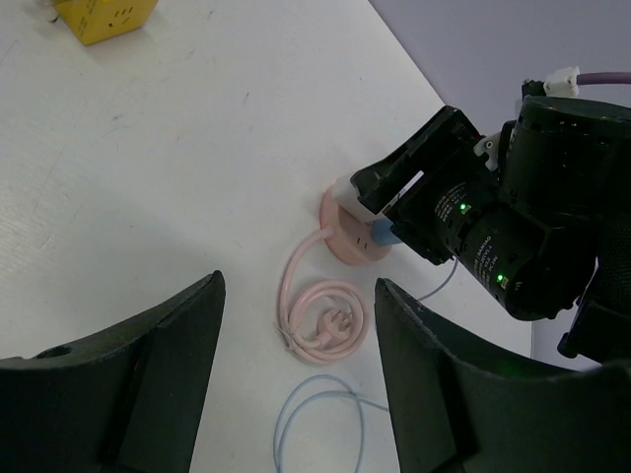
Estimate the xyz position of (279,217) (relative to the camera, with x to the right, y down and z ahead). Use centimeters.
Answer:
(-3.5, -2.2, 39.4)

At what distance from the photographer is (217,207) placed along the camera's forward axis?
1.143 feet

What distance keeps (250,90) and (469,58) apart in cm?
40.5

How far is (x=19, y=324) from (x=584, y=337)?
32.4 cm

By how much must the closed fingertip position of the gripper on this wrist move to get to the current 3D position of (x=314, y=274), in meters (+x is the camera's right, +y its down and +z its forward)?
(0.006, 0.020, 0.263)

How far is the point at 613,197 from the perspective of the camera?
18.4 cm

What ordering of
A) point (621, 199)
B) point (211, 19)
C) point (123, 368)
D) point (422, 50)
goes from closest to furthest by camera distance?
point (123, 368) < point (621, 199) < point (211, 19) < point (422, 50)

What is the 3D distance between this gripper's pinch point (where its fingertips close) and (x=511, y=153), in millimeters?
138

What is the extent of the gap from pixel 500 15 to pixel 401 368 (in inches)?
24.12

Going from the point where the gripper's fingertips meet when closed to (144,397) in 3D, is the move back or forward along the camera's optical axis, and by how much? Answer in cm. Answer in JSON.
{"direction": "back", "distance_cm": 6.7}

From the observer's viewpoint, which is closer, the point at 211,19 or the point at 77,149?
the point at 77,149

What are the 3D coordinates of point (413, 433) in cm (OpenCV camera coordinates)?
(2.4, 4.7, 9.4)

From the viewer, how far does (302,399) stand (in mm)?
374

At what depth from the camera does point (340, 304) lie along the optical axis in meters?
0.414

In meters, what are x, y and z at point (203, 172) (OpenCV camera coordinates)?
(-0.099, -0.059, 0.345)

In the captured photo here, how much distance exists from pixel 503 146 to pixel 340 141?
23.8cm

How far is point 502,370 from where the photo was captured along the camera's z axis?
2.59 inches

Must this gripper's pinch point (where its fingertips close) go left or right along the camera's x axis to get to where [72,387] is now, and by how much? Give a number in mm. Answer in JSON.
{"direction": "left", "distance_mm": 31}

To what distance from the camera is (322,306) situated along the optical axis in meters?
0.410

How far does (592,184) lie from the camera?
184 mm

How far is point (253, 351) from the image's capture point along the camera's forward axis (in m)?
0.348

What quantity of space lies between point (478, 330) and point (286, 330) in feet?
1.315

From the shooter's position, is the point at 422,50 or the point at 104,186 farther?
the point at 422,50

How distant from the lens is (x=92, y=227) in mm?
277

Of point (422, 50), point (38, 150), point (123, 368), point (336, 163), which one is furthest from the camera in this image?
point (422, 50)

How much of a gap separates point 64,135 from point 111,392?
0.889 feet

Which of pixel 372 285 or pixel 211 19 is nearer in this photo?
pixel 211 19
